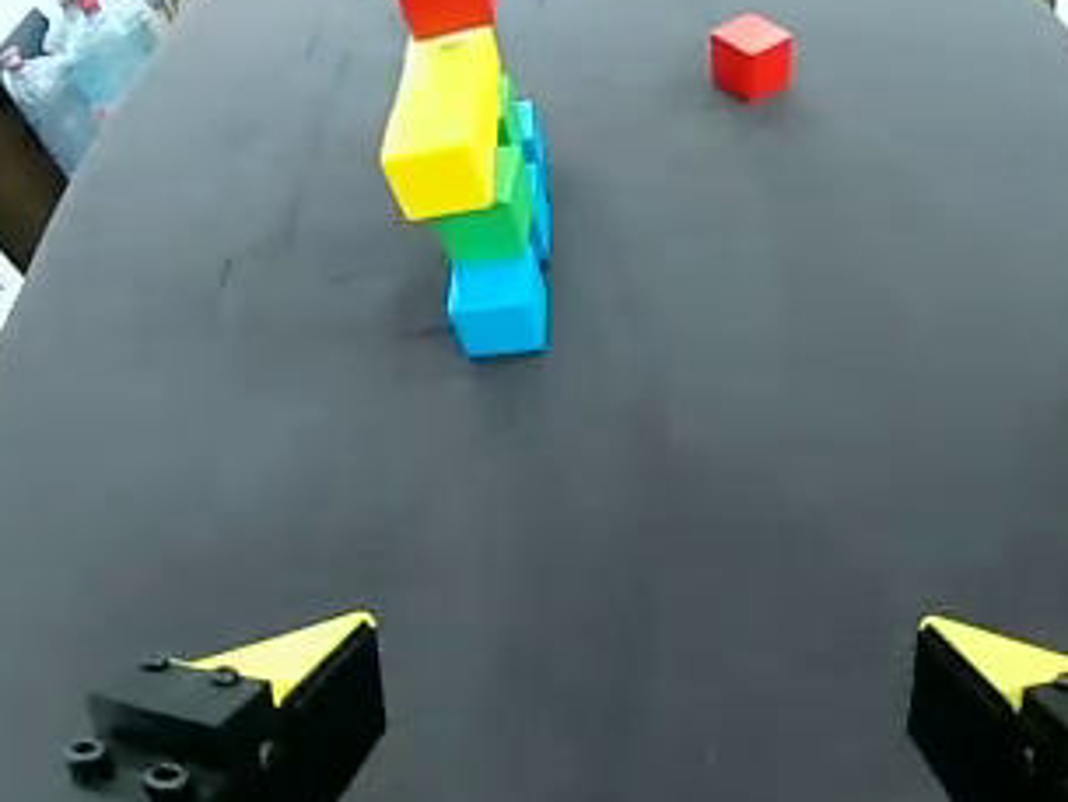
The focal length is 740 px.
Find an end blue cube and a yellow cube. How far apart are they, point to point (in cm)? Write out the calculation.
End blue cube: pixel (495, 299), depth ~ 26.1 cm
Yellow cube: pixel (442, 131), depth ~ 22.7 cm
Gap across the image ~ 5.4 cm
Depth gap = 26.1 - 22.7 = 3.4 cm
Total distance = sqrt(gap across the image**2 + depth gap**2) = sqrt(5.4**2 + 3.4**2) = 6.4 cm
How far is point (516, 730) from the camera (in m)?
0.21
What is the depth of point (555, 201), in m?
0.33
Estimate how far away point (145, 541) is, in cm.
24.8
